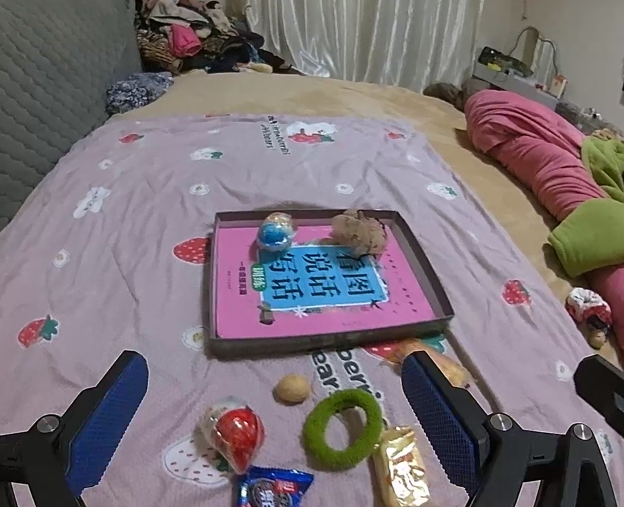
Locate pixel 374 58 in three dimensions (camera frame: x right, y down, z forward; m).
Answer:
(0.566, -1.640, 2.358)

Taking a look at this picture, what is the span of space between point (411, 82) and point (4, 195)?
3019 mm

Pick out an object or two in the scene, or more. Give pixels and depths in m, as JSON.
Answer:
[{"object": "shallow dark cardboard tray", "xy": [420, 265], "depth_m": 0.478}]

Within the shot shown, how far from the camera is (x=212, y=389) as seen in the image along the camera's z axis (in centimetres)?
30.7

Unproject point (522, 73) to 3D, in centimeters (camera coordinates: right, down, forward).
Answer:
(210.2, -173.9, 232.4)

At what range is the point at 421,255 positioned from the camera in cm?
47.9

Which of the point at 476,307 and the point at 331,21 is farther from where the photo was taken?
the point at 331,21

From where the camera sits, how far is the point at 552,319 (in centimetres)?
43.1

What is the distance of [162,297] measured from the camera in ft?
1.262

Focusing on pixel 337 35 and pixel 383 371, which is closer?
pixel 383 371

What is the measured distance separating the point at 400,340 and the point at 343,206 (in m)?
0.272

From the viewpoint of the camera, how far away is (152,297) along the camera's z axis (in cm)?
38.1

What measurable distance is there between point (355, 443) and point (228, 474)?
0.119 meters

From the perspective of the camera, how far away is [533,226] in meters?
0.663

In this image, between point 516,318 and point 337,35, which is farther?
point 337,35

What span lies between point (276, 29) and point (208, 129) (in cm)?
182.9

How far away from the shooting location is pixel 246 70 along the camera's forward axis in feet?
5.245

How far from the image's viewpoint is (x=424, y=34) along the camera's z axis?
7.517 feet
